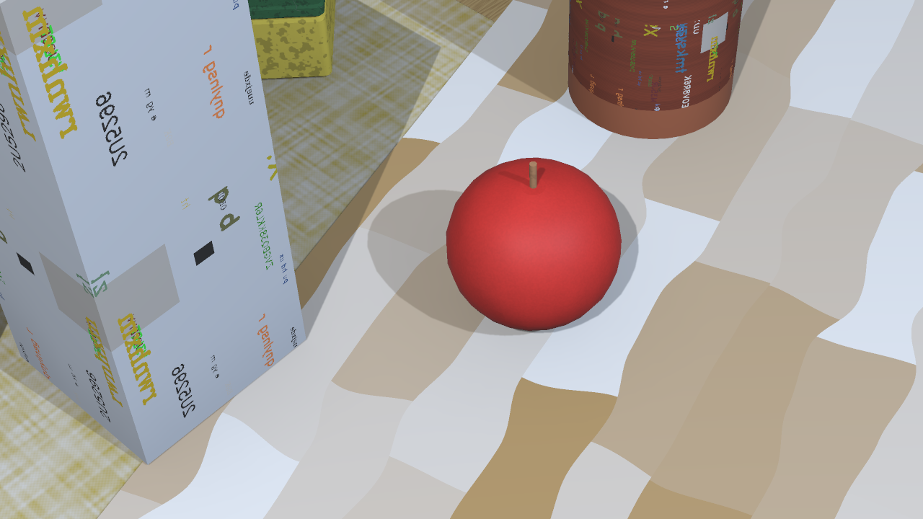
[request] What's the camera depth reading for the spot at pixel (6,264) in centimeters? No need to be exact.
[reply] 48 cm
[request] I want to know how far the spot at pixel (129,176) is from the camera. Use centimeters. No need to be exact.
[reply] 43 cm
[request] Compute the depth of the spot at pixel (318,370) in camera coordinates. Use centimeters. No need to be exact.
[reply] 53 cm
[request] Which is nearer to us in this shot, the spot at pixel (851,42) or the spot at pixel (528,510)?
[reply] The spot at pixel (528,510)
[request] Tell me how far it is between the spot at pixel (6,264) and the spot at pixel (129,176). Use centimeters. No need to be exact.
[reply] 8 cm
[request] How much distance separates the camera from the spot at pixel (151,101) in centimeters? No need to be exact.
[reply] 42 cm
